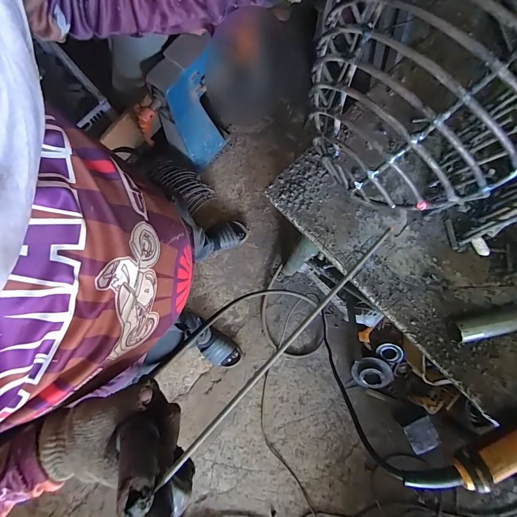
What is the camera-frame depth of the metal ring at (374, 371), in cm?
114.2
